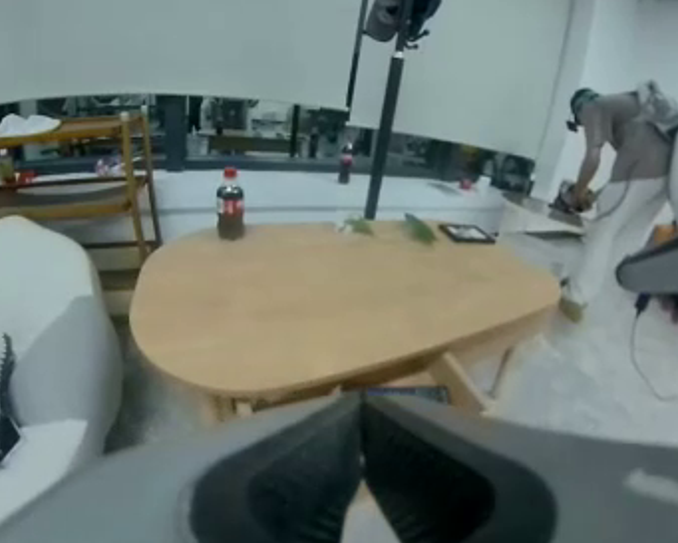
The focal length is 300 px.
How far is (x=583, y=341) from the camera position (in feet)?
3.801

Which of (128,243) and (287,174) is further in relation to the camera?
(287,174)

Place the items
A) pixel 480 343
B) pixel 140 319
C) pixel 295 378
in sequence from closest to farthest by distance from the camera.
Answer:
pixel 295 378
pixel 140 319
pixel 480 343

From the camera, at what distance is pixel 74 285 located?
55.6 cm

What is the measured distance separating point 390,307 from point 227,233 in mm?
381

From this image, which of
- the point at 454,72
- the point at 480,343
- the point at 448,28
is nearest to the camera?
the point at 480,343

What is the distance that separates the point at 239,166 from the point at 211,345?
1272mm

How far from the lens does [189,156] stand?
4.455 feet

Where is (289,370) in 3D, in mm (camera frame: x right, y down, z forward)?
(-62, 125, 366)

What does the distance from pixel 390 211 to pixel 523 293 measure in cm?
101.8

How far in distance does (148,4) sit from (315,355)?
1419 mm

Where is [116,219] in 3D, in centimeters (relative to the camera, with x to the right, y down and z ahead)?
(-88.8, -18.8, 102.5)

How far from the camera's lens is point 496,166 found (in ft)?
7.078

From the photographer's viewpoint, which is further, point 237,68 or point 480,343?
point 237,68

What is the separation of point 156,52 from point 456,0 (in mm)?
1538

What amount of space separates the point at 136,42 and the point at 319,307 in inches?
51.22

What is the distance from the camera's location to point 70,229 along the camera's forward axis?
3.078 ft

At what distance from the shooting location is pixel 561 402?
85.6 cm

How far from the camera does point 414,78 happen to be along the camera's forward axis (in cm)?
137.8

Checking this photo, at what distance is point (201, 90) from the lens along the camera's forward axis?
1.082 metres

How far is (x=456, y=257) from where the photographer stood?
2.376 ft

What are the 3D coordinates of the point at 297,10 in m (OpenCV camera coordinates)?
(-0.191, -1.128, 1.019)

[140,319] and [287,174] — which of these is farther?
[287,174]
